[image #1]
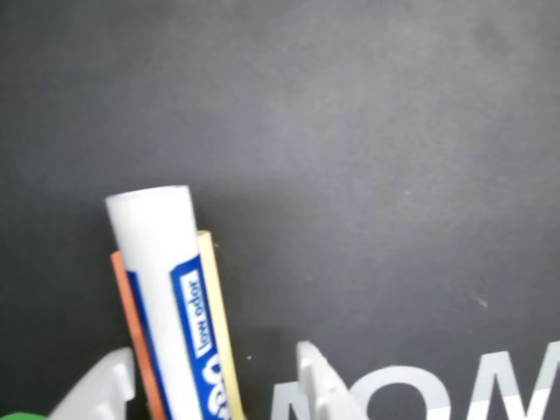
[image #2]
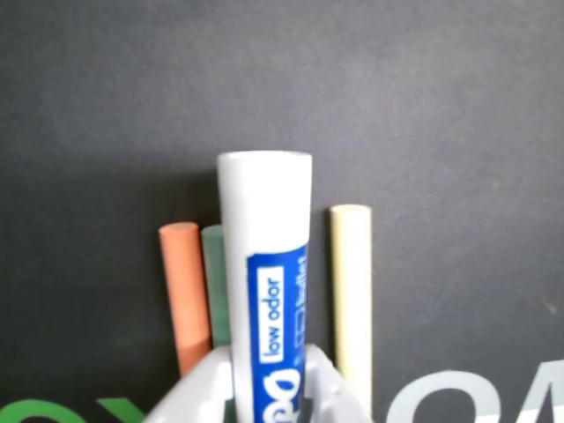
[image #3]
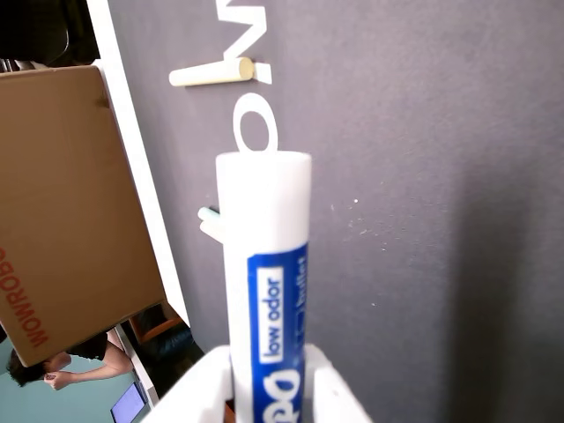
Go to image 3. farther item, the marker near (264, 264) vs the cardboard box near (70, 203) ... The cardboard box.
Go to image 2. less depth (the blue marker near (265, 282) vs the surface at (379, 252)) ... The blue marker near (265, 282).
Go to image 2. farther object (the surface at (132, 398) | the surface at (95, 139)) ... The surface at (132, 398).
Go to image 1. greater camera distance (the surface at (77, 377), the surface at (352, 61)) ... The surface at (77, 377).
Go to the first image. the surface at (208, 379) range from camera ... 7.7 centimeters.
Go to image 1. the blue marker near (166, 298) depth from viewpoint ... 6.9 centimeters.
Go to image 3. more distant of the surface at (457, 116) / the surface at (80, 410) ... The surface at (80, 410).
